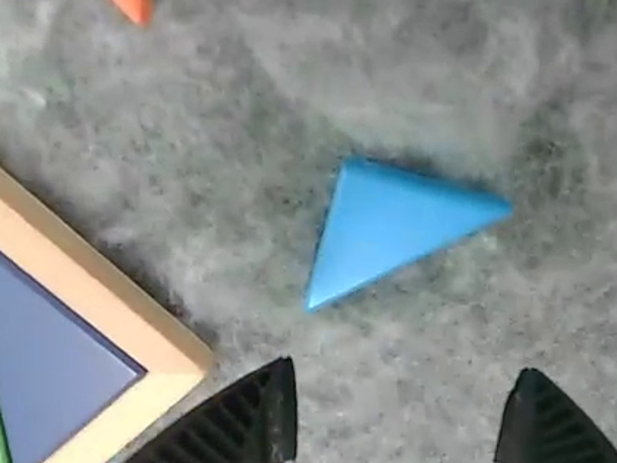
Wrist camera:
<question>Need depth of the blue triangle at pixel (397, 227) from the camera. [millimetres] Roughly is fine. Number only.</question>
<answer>131</answer>
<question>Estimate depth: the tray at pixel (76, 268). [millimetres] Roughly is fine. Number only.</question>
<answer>138</answer>
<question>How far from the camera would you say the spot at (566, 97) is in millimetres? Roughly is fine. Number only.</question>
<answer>126</answer>
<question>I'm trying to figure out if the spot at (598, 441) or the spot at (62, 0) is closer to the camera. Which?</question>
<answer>spot at (598, 441)</answer>
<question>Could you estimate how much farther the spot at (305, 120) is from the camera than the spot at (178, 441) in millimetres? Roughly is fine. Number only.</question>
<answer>32</answer>
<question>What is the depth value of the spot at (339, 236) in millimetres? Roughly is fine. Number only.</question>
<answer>133</answer>
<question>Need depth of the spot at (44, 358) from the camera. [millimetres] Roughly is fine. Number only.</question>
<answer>146</answer>
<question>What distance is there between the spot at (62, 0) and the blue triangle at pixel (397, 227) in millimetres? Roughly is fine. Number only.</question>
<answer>75</answer>
